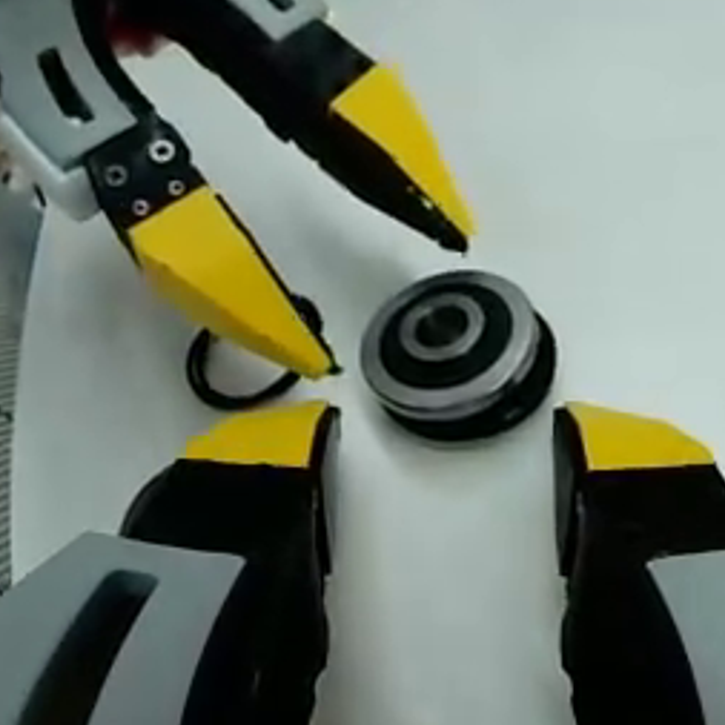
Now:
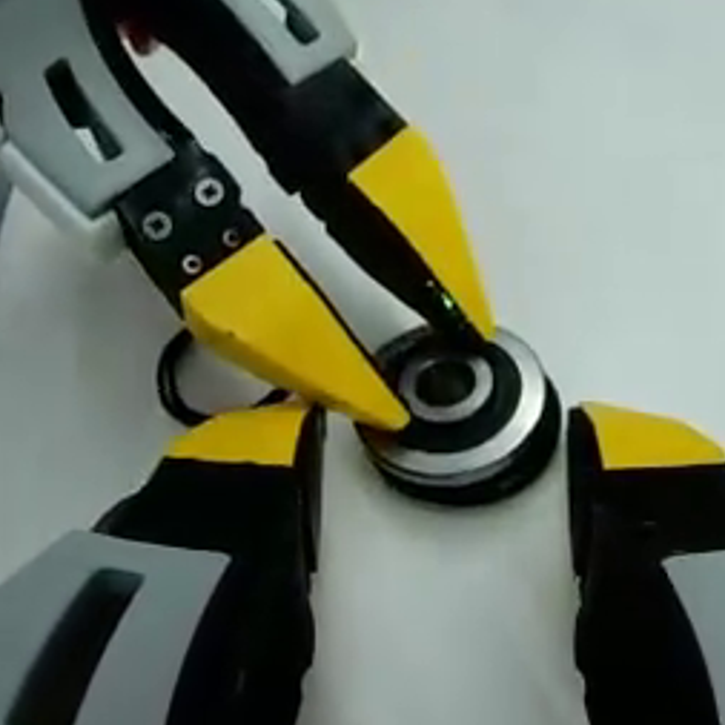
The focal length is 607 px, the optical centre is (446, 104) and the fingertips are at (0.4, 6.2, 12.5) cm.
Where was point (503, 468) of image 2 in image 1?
[495, 402]
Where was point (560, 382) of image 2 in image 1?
[552, 321]
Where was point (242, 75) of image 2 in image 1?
[232, 45]
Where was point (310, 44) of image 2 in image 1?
[289, 11]
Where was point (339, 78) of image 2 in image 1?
[316, 33]
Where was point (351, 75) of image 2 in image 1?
[326, 31]
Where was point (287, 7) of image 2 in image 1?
out of view
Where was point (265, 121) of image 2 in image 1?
[255, 79]
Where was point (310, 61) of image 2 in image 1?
[290, 23]
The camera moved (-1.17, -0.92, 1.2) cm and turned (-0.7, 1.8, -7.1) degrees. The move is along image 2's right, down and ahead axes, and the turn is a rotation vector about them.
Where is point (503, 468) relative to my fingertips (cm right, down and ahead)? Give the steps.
Same point in image 1: (495, 402)
Lens distortion: too large to triangulate
Estimated depth ≈ 10.4 cm
Right of the camera ≈ 1.1 cm
Down from the camera ≈ 7.2 cm
Offset = (right, down, depth) - fingertips = (1.1, 7.2, 10.4) - (0.4, 6.2, 12.5) = (0.7, 1.0, -2.1) cm
Between the fingers? maybe
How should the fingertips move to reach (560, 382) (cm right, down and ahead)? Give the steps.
Same point in image 1: (552, 321)
Lens distortion: too large to triangulate
Estimated depth ≈ 13.5 cm
Right of the camera ≈ 2.8 cm
Down from the camera ≈ 6.8 cm
Offset = (right, down, depth) - fingertips = (2.8, 6.8, 13.5) - (0.4, 6.2, 12.5) = (2.4, 0.6, 1.0) cm
Between the fingers? maybe
